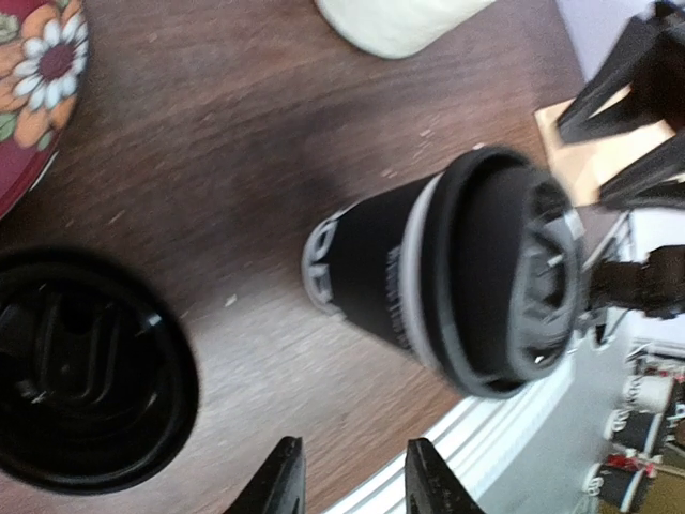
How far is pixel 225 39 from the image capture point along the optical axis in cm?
16.0

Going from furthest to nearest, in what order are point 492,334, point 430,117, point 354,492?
1. point 430,117
2. point 354,492
3. point 492,334

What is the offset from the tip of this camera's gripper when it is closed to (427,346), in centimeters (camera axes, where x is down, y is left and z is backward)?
(-3.0, -2.1, -0.7)

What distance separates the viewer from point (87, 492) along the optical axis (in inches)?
3.40

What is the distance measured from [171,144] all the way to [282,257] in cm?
8.1

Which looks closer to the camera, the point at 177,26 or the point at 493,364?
the point at 493,364

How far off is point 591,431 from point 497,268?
0.590 metres

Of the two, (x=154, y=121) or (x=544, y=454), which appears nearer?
(x=154, y=121)

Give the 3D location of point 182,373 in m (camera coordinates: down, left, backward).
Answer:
(0.033, 0.053, -0.100)

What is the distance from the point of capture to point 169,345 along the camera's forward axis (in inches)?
3.80

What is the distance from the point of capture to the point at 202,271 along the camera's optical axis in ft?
0.535

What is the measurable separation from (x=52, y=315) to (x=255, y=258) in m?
0.105

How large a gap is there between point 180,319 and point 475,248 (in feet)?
0.444

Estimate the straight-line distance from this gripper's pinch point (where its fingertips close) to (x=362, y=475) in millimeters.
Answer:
153

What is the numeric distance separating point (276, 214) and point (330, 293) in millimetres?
53

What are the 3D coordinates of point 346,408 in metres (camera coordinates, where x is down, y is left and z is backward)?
(0.086, 0.004, -0.209)

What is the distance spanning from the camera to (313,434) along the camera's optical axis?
0.648 feet

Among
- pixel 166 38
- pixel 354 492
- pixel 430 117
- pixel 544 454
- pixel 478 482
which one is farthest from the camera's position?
pixel 544 454

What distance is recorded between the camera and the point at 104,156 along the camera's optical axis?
0.134 meters

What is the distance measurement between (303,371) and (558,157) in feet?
1.096

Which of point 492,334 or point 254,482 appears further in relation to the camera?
point 492,334

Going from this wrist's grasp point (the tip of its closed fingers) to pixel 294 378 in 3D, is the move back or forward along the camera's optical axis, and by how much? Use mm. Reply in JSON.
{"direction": "forward", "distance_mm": 98}

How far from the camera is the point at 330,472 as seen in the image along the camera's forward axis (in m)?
0.204

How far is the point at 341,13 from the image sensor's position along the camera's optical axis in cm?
18.1

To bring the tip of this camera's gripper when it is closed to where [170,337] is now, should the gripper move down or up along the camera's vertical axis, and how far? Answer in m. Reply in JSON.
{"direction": "up", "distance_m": 0.032}

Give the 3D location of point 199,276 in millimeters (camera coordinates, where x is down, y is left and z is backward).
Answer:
(4, 73, -162)

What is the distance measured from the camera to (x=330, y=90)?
7.73 inches
